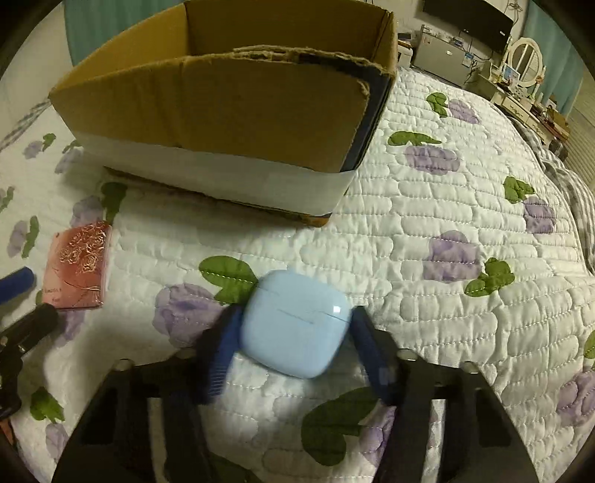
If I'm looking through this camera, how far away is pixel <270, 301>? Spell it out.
ten centimetres

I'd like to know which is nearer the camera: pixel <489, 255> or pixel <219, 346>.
pixel <219, 346>

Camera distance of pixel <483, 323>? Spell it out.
nine centimetres

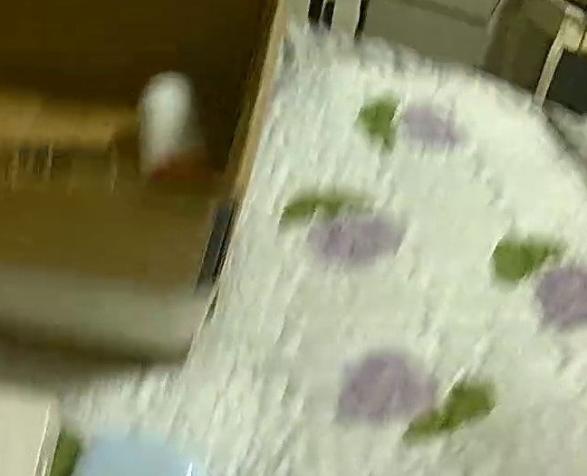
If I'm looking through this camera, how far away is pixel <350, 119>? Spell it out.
thirty-five centimetres

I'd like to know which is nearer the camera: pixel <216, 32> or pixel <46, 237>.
pixel <46, 237>

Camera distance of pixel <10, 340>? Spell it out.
twenty-one centimetres

